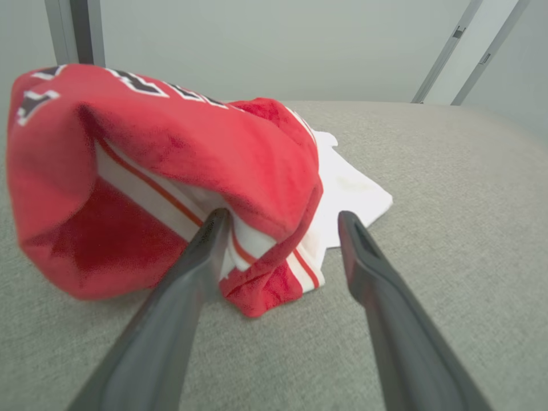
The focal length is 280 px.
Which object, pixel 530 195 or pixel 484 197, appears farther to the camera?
pixel 530 195

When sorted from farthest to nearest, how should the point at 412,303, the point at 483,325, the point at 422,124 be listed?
the point at 422,124 > the point at 483,325 > the point at 412,303

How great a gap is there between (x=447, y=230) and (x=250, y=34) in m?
0.568

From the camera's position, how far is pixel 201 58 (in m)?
0.575

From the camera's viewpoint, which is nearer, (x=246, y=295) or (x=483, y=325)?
(x=246, y=295)

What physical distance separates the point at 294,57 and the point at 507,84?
688 mm

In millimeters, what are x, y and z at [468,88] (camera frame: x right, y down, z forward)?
(679, -409, 926)

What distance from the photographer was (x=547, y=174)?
38.0cm

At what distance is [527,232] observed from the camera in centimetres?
25.0

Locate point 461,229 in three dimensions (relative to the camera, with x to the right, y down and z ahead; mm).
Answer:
(160, 20, 230)

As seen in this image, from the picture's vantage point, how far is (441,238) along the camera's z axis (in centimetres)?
21.3

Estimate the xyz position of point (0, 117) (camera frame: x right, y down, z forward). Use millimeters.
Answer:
(-460, -148, 464)

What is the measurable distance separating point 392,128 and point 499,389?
0.299 meters

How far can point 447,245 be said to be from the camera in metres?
0.210

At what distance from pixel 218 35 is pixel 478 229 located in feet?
1.871

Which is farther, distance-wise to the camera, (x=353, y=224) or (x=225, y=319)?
(x=225, y=319)

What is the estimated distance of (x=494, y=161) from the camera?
36.4cm

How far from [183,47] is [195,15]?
62mm

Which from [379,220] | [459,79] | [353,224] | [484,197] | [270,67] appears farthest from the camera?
[459,79]

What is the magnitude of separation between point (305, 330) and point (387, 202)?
13.3 cm

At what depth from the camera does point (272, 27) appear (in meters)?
0.605

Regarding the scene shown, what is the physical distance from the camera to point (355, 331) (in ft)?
0.478

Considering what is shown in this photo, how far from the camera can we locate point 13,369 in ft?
0.389
